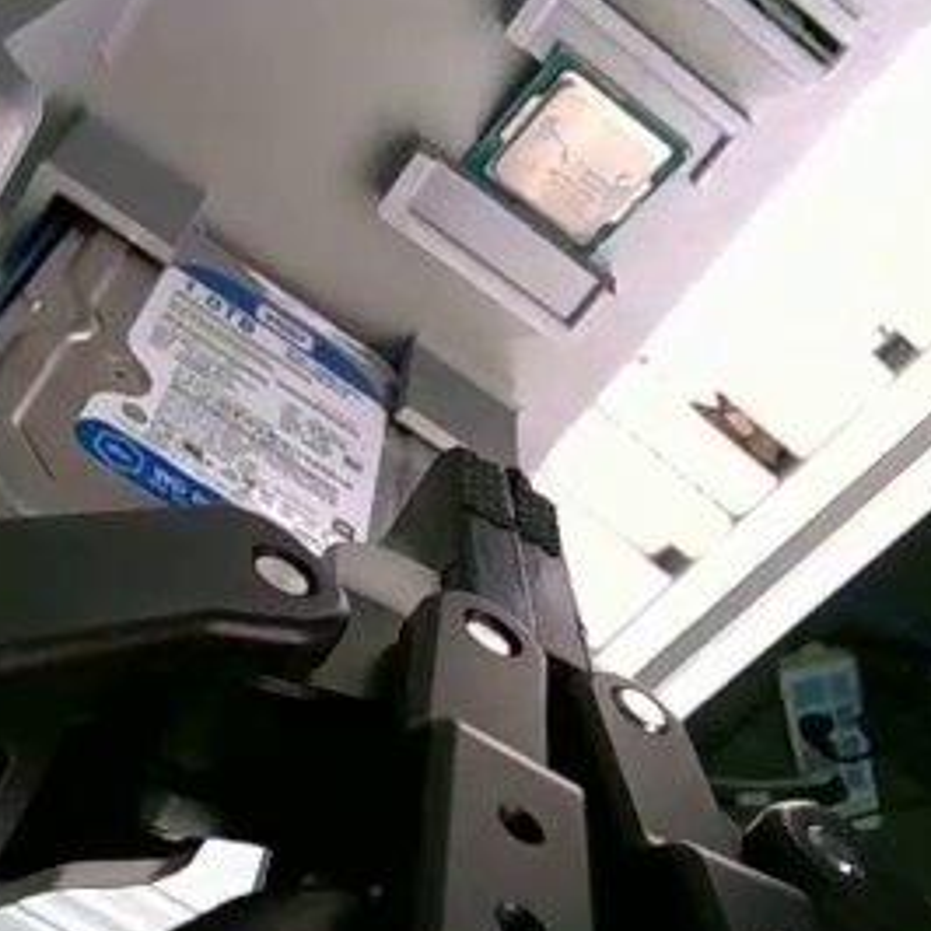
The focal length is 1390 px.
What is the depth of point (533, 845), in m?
0.095
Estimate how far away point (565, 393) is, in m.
0.350
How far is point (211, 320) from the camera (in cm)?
29.7
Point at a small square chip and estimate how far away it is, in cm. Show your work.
Position in the image: (575, 152)
Opposite edges: (514, 106), (637, 204)
Apparent size = √((637 - 514)² + (204 - 106)²) = 157 px
Actual size ≈ 3.5 cm
Distance = focal length · actual size / apparent size = 1390 · 3.5 / 157 = 31.0 cm
